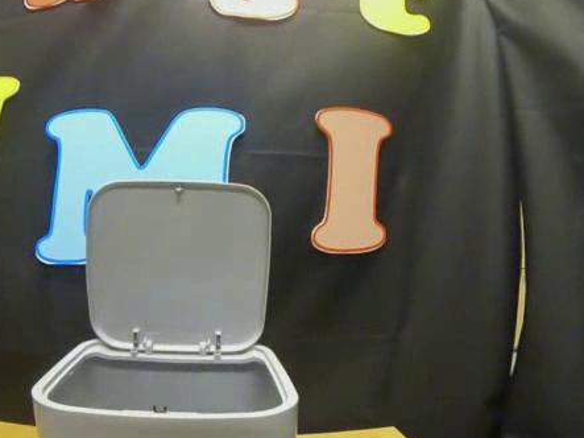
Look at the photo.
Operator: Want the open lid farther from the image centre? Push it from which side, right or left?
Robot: right
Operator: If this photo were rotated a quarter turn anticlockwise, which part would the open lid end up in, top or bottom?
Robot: bottom
